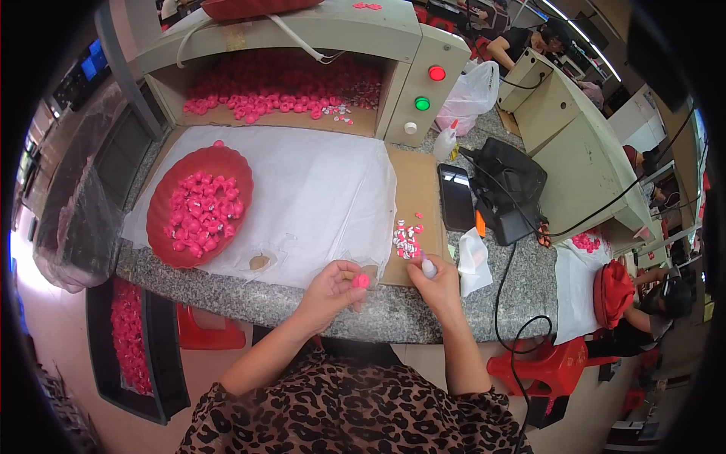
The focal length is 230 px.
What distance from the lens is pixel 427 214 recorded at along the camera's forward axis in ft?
1.485

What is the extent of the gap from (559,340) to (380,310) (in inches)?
21.20

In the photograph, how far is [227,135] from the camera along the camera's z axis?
0.428 metres

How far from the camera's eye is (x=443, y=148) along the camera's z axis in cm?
47.4

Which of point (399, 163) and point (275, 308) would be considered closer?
point (275, 308)

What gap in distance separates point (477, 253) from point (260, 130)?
546 mm

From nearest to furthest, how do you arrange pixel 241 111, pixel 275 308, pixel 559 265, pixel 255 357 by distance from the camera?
pixel 255 357 < pixel 275 308 < pixel 241 111 < pixel 559 265

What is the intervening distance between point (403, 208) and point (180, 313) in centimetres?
76.8

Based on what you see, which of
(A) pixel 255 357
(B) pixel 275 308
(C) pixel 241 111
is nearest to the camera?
(A) pixel 255 357

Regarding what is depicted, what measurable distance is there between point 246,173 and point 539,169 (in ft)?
2.361

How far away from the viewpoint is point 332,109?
47.6cm

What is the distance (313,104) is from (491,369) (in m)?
1.499

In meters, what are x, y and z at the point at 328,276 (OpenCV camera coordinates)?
(-0.058, 0.045, 0.340)

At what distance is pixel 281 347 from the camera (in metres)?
0.296

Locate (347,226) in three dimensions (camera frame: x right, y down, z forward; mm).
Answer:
(-36, -35, 407)

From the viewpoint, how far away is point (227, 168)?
15.55 inches

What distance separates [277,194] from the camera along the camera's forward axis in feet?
1.315

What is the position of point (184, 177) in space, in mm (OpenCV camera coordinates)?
(-389, -147, 363)

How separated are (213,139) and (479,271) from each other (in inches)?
26.17

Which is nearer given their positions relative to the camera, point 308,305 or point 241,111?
point 308,305

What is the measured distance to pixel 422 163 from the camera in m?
0.493

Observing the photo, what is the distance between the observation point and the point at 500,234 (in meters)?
0.463
